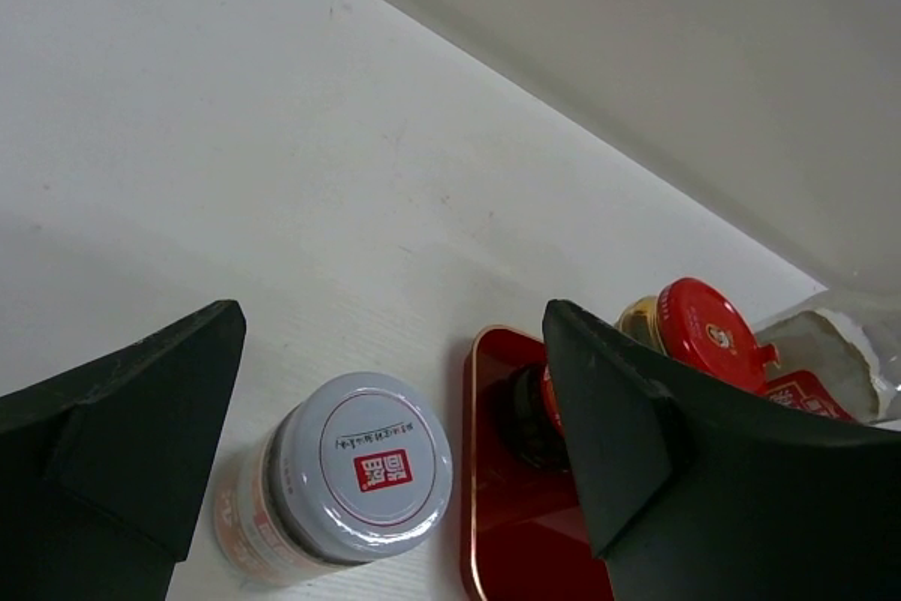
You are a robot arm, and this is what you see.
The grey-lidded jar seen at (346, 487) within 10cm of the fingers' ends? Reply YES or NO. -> YES
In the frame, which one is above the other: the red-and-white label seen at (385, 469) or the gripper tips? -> the gripper tips
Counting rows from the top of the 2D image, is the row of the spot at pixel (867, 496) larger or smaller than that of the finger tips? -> larger
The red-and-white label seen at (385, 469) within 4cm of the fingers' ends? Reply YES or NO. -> NO
